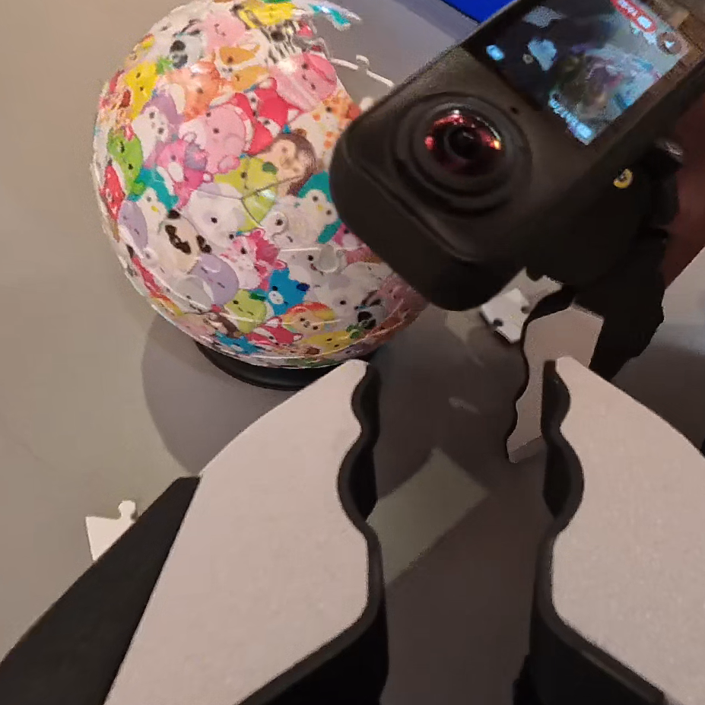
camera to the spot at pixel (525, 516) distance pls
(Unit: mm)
approximately 252 mm
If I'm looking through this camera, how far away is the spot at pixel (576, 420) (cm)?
approximately 9.9 cm
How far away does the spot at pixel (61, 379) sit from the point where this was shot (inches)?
approximately 10.8 in
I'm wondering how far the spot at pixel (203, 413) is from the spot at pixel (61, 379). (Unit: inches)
approximately 2.2 in
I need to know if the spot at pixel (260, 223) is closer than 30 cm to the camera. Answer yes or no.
yes
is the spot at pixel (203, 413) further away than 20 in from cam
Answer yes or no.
no
